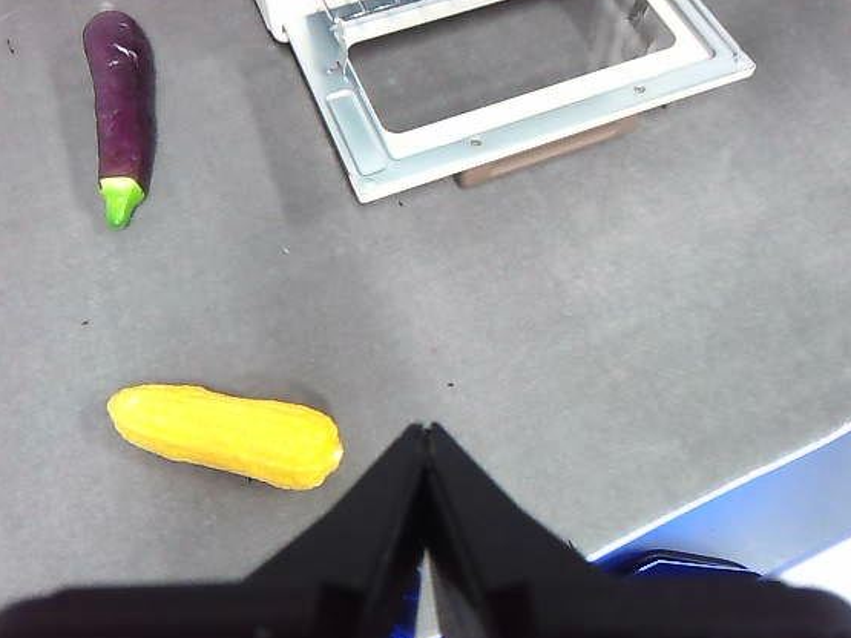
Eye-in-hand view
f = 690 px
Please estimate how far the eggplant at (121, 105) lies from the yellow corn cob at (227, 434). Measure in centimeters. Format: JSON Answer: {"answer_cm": 25.1}
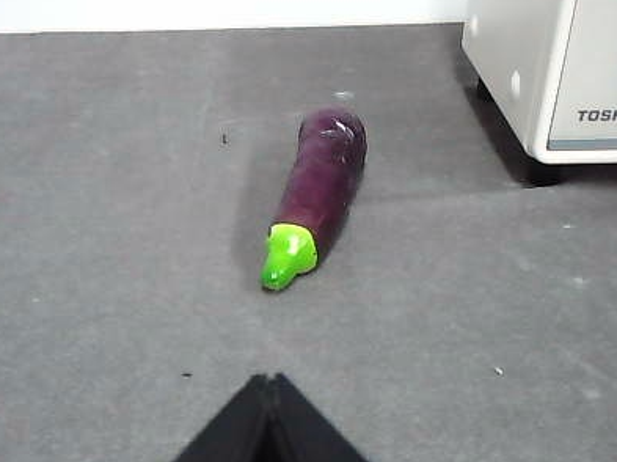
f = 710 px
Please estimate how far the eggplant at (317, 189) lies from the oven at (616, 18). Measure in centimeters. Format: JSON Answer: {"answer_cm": 17.3}
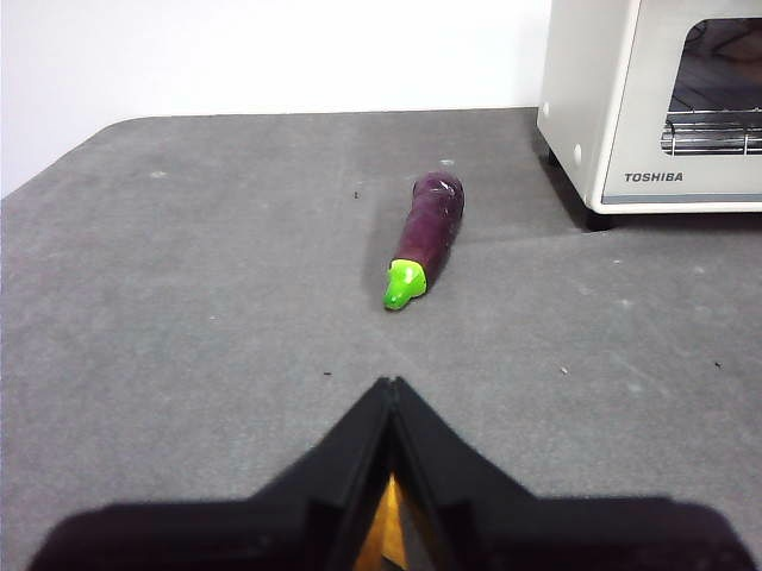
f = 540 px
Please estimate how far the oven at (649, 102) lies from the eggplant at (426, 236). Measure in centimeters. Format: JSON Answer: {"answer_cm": 17.2}
